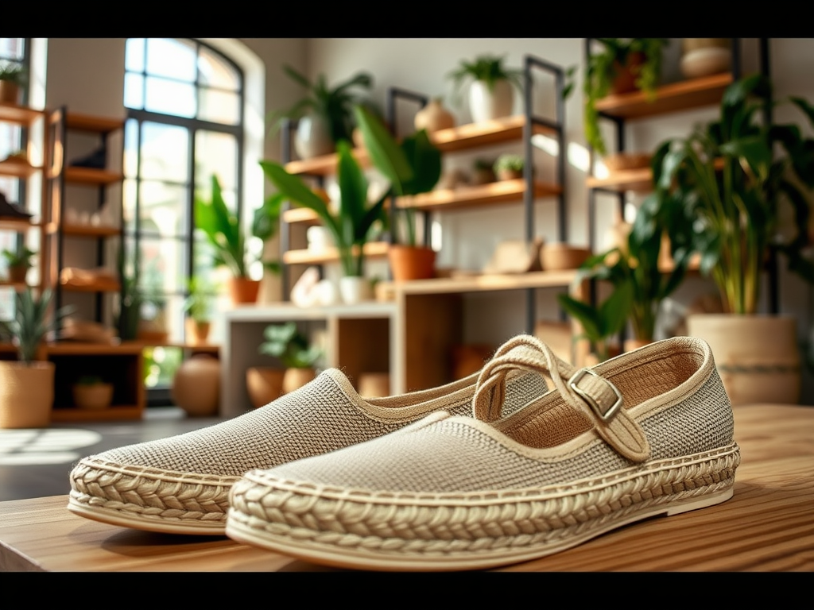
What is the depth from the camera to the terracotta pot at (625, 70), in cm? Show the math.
Edge pixels: (631, 52), (621, 94)
Physical size across the view ≈ 17.7 cm
Size in pixels = √((631 - 621)² + (94 - 52)²) = 43 px
Focal length ≈ 840 px
Distance from the camera = focal length · physical size / size in pixels = 840 · 17.7 / 43 = 345.8 cm
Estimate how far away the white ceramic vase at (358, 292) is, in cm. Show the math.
Edge pixels: (339, 290), (372, 290)
Physical size across the view ≈ 14.2 cm
Size in pixels = 372 - 339 = 33 px
Distance from the camera = focal length · physical size / size in pixels = 840 · 14.2 / 33 = 361.5 cm
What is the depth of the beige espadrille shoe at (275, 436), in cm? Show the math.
Edge pixels: (108, 523), (525, 373)
Physical size across the view ≈ 28.1 cm
Size in pixels = √((525 - 108)² + (523 - 373)²) = 443 px
Distance from the camera = focal length · physical size / size in pixels = 840 · 28.1 / 443 = 53.3 cm
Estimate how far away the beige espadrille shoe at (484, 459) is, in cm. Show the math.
Edge pixels: (225, 533), (723, 382)
Physical size across the view ≈ 30.1 cm
Size in pixels = √((723 - 225)² + (533 - 382)²) = 520 px
Distance from the camera = focal length · physical size / size in pixels = 840 · 30.1 / 520 = 48.6 cm
